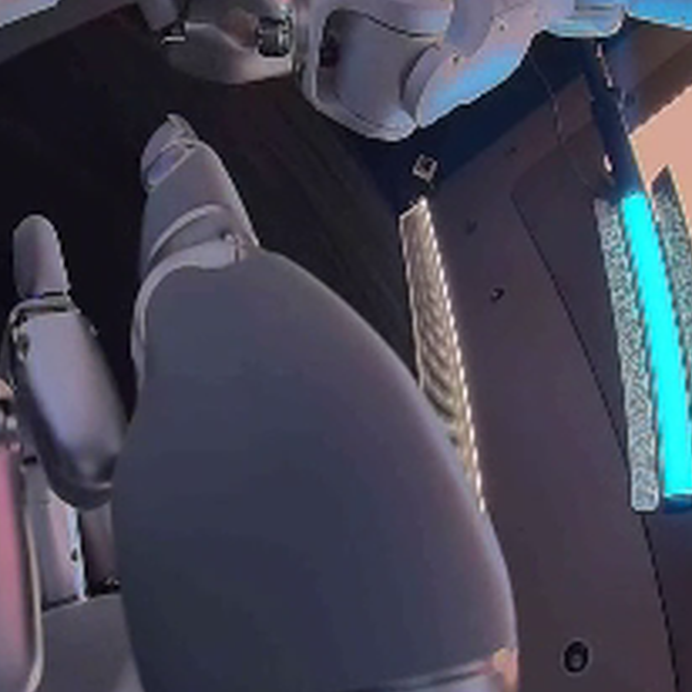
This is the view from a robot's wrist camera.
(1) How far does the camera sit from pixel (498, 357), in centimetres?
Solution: The depth is 195.0 cm.
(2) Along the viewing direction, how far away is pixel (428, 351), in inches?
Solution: Approximately 87.1 in.
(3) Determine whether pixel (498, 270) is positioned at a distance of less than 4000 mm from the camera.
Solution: Yep
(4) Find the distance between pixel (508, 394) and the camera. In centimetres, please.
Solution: Looks like 181.9 cm.
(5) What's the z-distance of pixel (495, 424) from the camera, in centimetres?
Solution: 177.9 cm, roughly.
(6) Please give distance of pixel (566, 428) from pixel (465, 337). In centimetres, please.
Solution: It comes to 63.4 cm.
